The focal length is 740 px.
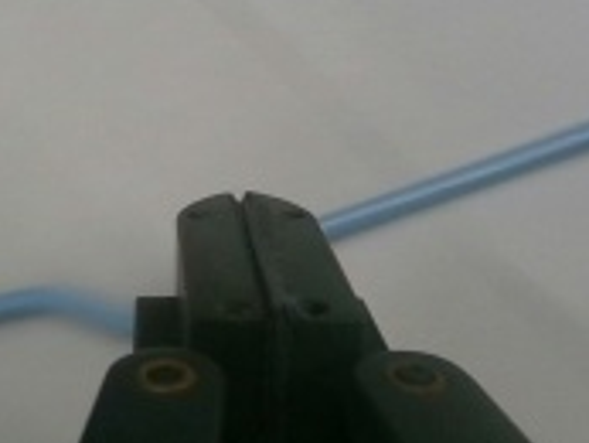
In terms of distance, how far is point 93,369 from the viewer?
0.461 ft

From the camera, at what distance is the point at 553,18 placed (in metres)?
0.160

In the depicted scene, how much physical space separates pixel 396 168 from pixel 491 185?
1.8cm

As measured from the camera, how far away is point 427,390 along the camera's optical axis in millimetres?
75

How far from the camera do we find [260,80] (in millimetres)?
159

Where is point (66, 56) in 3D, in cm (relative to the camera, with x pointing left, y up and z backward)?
(5.2, 3.8, -16.4)

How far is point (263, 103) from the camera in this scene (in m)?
0.157

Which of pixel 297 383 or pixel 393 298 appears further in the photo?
pixel 393 298

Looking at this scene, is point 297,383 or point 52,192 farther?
point 52,192

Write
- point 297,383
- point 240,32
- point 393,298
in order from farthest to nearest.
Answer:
1. point 240,32
2. point 393,298
3. point 297,383

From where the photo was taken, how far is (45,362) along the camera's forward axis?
0.142 m

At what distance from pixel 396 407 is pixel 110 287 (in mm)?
88

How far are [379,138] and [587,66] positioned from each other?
0.042m

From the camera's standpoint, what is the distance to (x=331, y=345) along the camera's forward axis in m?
0.080

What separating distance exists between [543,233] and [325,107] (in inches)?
1.89

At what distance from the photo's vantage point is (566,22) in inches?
6.27

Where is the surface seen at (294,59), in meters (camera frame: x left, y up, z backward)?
(0.001, 0.035, -0.160)

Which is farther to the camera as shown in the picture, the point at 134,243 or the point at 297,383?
the point at 134,243

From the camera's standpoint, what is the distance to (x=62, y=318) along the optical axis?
0.144 m

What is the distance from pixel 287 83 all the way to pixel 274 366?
0.299 feet

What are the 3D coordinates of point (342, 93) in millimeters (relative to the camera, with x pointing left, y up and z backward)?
(-9, 26, -157)

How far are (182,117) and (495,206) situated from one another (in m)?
0.065

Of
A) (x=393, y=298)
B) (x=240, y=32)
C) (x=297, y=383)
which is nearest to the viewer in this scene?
(x=297, y=383)
